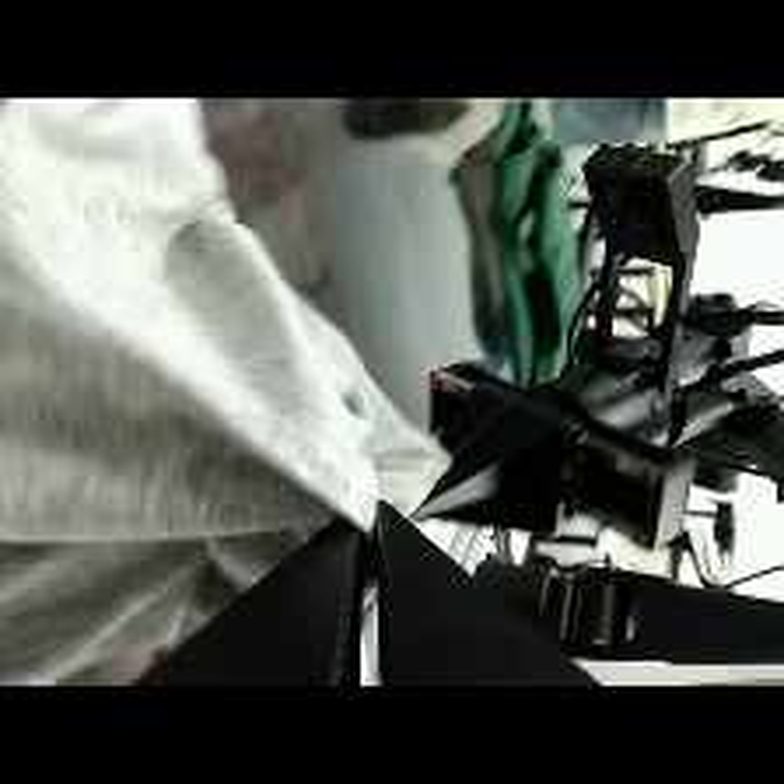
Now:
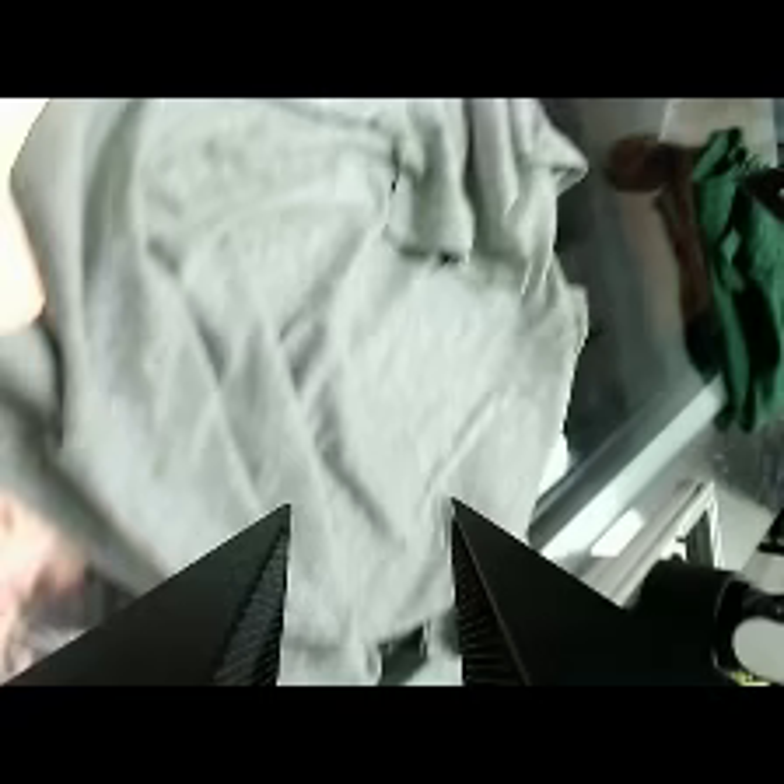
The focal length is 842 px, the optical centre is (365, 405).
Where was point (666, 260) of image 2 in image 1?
[471, 243]
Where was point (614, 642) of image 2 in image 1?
on the gripper
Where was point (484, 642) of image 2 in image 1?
on the gripper
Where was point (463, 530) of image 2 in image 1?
on the gripper
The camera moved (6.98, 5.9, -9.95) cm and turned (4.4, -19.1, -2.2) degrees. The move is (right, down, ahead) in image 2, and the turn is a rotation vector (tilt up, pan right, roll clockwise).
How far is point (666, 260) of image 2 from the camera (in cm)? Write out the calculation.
In image 1: (471, 243)
Lens distortion: small
Without the rotation = (471, 243) rotated by (-4.4, 19.1, 2.2) degrees = (783, 306)
Disparity in x = 783 - 666 = 117 px
Pixels from centre = 783 - 365 = 418 px
Depth = (focal length × move right - pixels from centre × move ahead) / disparity = (842 × 6.98 - 418 × (-9.95)) / 117 = (5877.16 - (-4159.1)) / 117 = 10036.26 / 117 = 85.8 cm
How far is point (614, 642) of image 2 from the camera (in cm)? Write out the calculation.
In image 1: it moves with the camera, so can't triangulate
Depth by eye ≈ 10.6 cm
